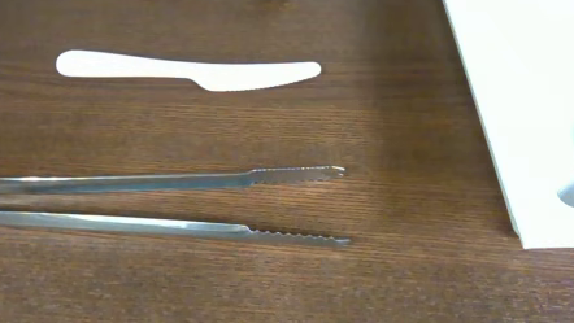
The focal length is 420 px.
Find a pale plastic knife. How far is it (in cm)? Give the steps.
Location: (221, 77)
Edge pixels: (56, 66), (303, 79)
Apparent span = √((303 − 56)² + (79 − 66)²) = 247 px
Actual span ≈ 16.9 cm
Depth = focal length × actual span / apparent span = 420 × 16.9 / 247 = 28.7 cm
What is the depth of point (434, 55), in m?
0.258
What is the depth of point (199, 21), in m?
0.293
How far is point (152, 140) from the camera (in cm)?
25.0
